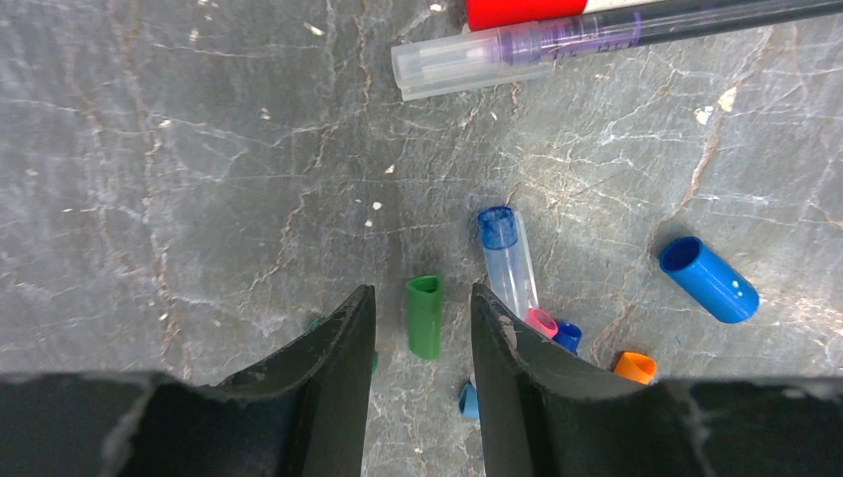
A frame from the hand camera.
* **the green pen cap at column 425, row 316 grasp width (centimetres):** 1.3
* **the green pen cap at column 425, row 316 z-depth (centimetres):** 15.3
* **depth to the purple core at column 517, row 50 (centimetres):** 11.2
